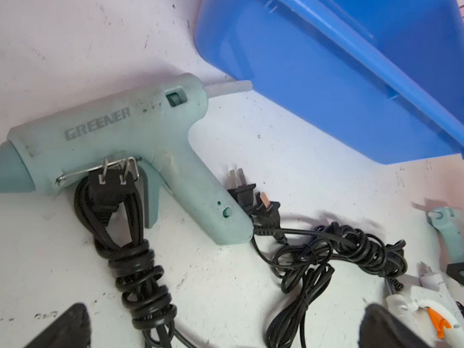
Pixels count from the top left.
Query: How far ahead of the fingertips is the blue storage box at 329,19, measured along the gripper's pointing direction? (in centimetres)
Result: about 15.9 cm
Query: In this picture, the blue storage box is left of the gripper or right?
Result: right
Query: relative position of the teal glue gun at 131,127 wrt fingertips in gripper coords
(in centimetres)
Result: left 6.3 cm, up 2.0 cm, forward 11.9 cm
Query: quick one: wrist camera frame, up or down for the fingers to point at the blue storage box
Result: up
